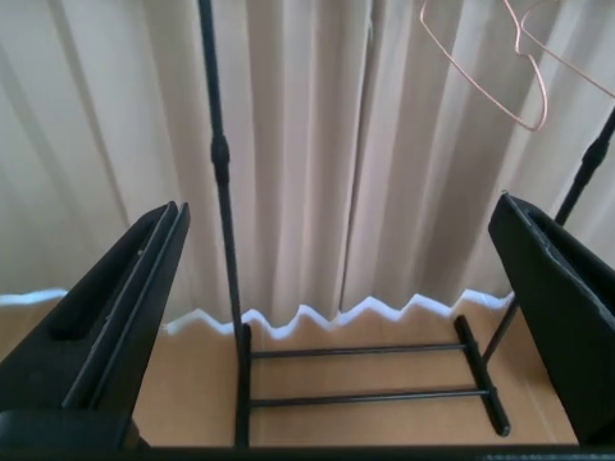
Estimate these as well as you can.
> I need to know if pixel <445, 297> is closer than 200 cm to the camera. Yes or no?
Yes
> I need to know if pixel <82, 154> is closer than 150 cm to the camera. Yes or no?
Yes
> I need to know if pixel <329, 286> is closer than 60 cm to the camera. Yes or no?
No
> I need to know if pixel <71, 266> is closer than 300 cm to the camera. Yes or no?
Yes
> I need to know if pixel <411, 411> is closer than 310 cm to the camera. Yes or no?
Yes
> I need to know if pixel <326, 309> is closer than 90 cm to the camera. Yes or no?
No
